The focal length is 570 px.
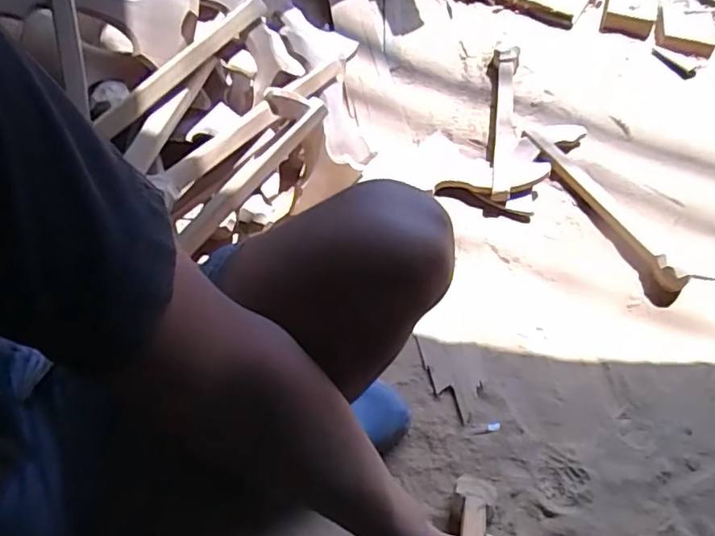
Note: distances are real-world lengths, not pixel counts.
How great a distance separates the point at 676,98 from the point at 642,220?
1.044 ft

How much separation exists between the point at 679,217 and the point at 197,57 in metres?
0.797

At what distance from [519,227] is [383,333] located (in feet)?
2.032

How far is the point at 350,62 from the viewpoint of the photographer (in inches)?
43.20

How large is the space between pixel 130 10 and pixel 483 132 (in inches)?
22.74

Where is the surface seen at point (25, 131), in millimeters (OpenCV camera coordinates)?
(-116, -48, 221)

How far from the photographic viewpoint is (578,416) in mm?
771

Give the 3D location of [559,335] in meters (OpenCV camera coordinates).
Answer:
(0.307, 0.103, 0.830)

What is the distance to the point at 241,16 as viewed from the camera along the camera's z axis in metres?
0.840

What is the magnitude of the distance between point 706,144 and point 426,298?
35.48 inches

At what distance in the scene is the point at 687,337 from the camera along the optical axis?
82.0 centimetres

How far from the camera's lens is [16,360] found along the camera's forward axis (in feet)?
1.555

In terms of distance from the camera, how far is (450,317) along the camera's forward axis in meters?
0.849

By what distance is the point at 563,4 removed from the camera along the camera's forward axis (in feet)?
3.939

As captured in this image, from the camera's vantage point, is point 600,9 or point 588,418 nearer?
point 588,418

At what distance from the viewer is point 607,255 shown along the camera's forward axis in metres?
0.890

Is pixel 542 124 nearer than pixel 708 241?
No

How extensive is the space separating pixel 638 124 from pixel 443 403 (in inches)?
25.98

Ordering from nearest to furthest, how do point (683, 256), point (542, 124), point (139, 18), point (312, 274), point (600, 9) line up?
point (312, 274) → point (139, 18) → point (683, 256) → point (542, 124) → point (600, 9)

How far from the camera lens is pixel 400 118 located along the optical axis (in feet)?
3.470

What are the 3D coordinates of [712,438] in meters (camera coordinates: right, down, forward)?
(0.501, 0.240, 0.743)

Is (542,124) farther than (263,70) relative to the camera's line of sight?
Yes

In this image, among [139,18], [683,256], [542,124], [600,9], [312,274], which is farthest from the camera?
[600,9]
